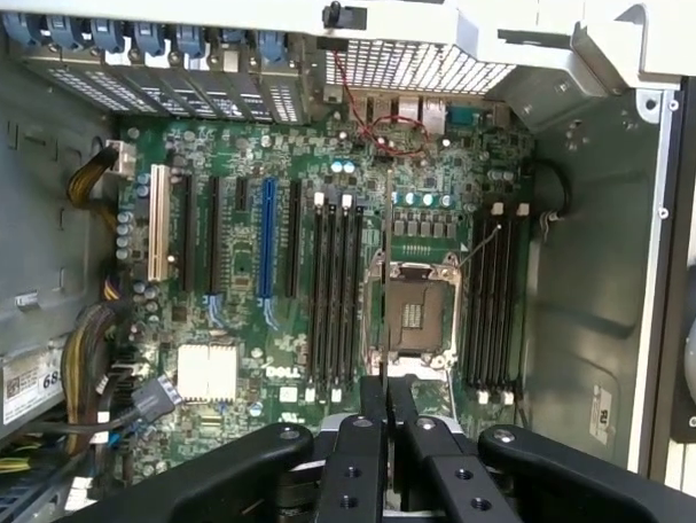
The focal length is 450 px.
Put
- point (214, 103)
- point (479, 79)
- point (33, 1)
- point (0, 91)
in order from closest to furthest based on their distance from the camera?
point (33, 1), point (0, 91), point (479, 79), point (214, 103)

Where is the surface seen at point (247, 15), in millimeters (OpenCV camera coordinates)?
(-44, -107, 196)

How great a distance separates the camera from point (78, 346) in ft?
0.885

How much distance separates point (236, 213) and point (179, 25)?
0.165m

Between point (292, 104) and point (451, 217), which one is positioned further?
point (451, 217)

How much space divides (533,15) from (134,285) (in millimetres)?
391

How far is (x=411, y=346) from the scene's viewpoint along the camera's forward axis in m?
0.364

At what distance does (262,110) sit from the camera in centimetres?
31.3

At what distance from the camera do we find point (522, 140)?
36.0cm

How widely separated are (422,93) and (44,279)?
0.909ft

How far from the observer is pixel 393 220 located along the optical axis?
1.168 ft

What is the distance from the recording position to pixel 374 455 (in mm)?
93

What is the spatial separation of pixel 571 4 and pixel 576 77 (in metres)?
0.214

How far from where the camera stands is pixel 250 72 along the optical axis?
0.791ft

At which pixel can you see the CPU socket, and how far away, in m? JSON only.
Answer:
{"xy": [415, 312], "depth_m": 0.363}

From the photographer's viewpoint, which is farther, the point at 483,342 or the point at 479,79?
the point at 483,342

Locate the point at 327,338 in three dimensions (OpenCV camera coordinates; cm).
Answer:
(-1.6, 6.1, 35.7)

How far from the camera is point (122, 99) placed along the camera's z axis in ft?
0.990

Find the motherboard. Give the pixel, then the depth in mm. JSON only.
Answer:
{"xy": [228, 317], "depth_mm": 355}
